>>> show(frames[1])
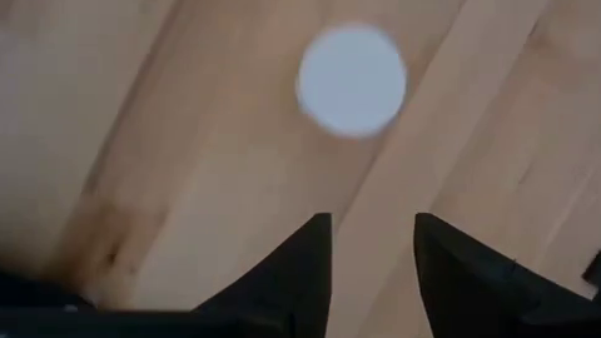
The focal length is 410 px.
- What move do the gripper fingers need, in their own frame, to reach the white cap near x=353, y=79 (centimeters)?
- The fingertips need to go 0.5 cm left, 3.0 cm up and 7.8 cm forward.
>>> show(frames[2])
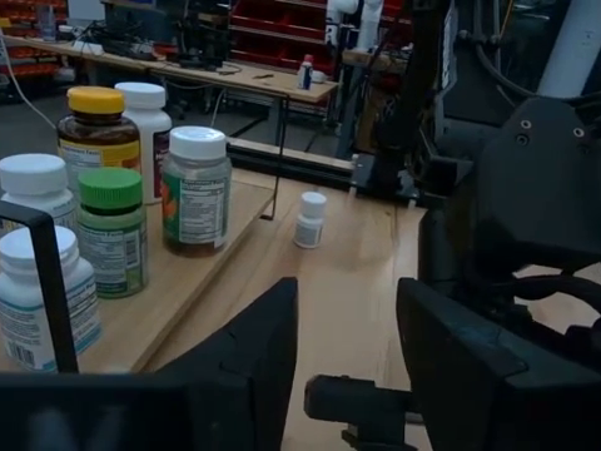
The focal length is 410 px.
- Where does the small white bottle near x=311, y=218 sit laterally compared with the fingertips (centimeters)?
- Looks like 1.9 cm left.
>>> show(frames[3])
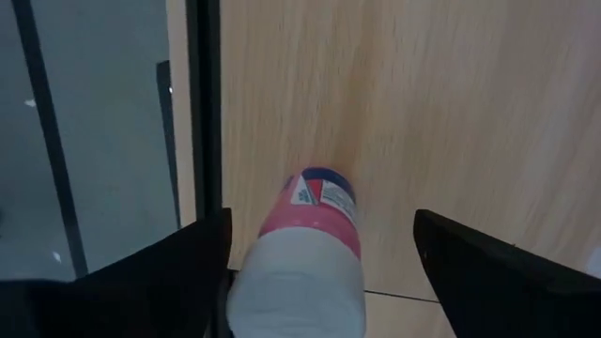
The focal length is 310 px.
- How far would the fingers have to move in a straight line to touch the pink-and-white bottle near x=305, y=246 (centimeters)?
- I estimate 3.4 cm.
